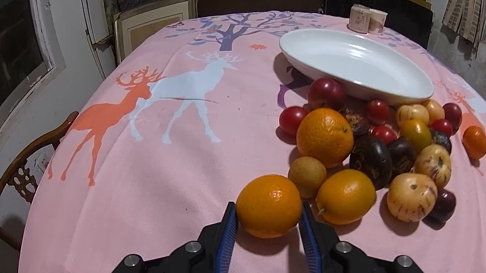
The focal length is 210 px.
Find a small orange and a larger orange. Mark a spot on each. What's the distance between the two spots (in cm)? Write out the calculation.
Small orange: pixel (269, 206), depth ≈ 10.3 cm
Larger orange: pixel (324, 133), depth ≈ 14.3 cm
Gap in the image plane ≈ 5.7 cm
Depth gap = 14.3 - 10.3 = 4.0 cm
Total distance = √(gap in the image plane² + depth gap²) = √(5.7² + 4.0²) = 7.0 cm
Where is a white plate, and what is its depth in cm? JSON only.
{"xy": [371, 70], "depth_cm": 29.5}
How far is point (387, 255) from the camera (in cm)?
11.5
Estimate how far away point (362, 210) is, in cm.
12.1
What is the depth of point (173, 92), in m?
0.240
